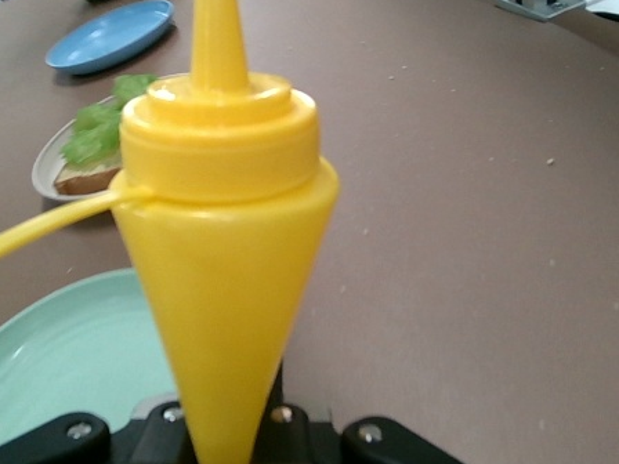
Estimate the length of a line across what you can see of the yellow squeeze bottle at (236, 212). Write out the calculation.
Physical size: about 4.0 cm
Opposite edges: (127, 247), (337, 180)
Apparent size = sqrt((337 - 127)^2 + (247 - 180)^2) = 220 px
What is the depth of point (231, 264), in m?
0.09
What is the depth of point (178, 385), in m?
0.11
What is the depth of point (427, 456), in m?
0.10
